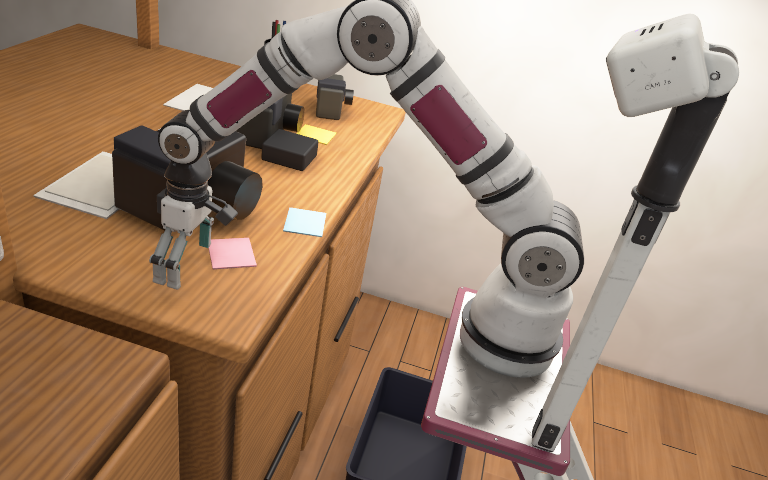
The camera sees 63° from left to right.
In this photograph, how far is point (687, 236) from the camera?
7.604ft

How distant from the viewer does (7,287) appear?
41.27 inches

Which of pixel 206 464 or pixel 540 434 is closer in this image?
pixel 540 434

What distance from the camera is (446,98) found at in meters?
0.837

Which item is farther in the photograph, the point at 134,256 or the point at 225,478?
the point at 225,478

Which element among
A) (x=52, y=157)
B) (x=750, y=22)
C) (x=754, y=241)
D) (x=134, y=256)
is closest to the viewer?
(x=134, y=256)

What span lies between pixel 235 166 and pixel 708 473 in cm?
209.1

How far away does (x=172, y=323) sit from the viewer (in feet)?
3.350

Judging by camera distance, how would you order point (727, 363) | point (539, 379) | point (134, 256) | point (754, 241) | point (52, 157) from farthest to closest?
1. point (727, 363)
2. point (754, 241)
3. point (52, 157)
4. point (134, 256)
5. point (539, 379)

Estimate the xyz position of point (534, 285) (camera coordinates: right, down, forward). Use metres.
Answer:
(0.221, 0.067, 0.923)

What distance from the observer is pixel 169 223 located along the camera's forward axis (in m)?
1.019

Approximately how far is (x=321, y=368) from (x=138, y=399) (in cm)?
104.4

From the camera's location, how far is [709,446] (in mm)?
2426

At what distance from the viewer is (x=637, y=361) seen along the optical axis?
2.656m

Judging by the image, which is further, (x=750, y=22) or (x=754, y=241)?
(x=754, y=241)

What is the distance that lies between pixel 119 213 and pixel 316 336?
0.643 metres

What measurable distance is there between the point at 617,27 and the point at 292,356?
1461mm

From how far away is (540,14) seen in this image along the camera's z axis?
6.752ft

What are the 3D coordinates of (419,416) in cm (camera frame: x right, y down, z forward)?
(12.6, 62.9, 224.5)

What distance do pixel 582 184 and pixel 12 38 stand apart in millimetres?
2386

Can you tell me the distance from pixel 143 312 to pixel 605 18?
1.693m

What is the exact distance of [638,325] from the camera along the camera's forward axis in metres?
2.565

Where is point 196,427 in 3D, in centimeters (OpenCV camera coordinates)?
(-34.8, 34.8, 116.9)
